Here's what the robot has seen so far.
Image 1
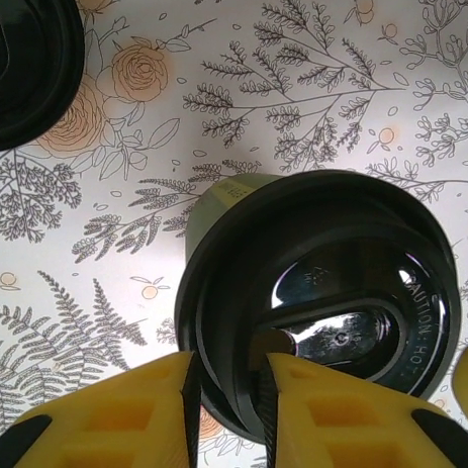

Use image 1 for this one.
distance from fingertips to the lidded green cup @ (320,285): 0.033 m
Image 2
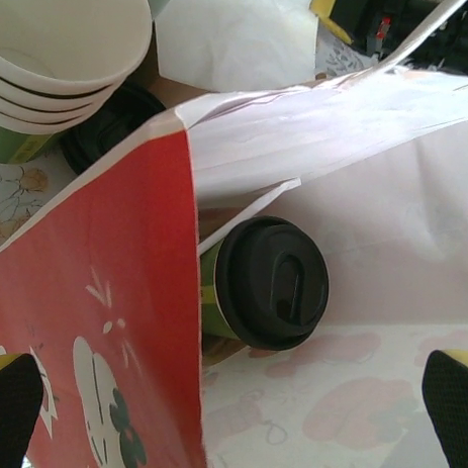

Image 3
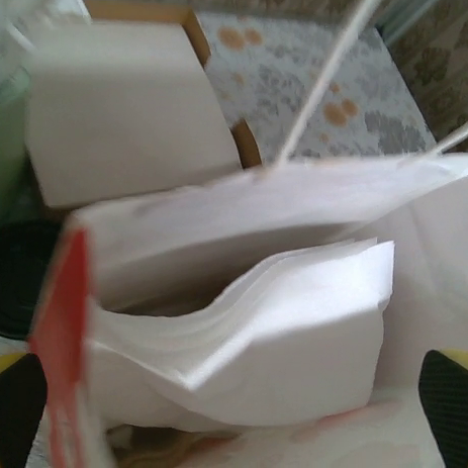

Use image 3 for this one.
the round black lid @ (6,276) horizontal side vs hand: left
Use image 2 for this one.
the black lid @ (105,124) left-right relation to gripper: left
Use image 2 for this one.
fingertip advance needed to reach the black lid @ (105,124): 0.249 m
